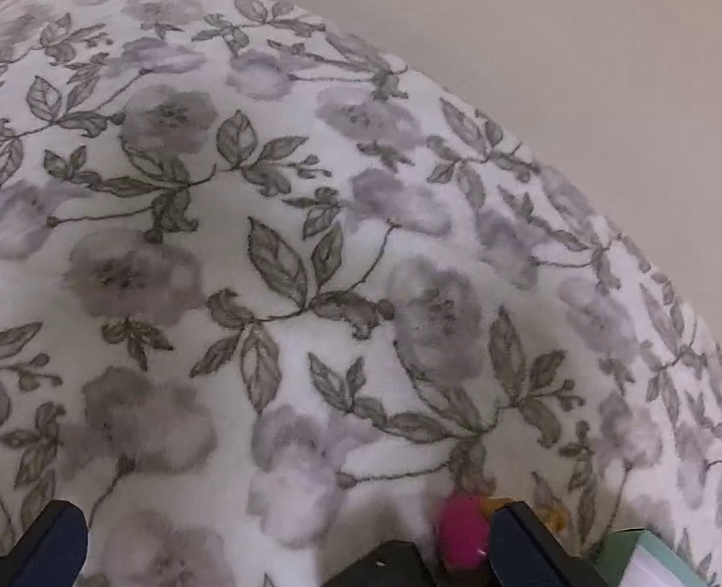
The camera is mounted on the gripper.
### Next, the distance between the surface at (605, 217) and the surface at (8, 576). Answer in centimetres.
43.2 centimetres.

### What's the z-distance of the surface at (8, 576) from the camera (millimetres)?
57 millimetres.

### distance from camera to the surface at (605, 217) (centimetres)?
37.4 centimetres.

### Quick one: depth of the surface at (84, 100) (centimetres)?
28.2 centimetres.

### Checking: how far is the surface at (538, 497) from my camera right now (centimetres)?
24.3 centimetres.

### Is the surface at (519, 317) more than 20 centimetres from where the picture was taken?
Yes.

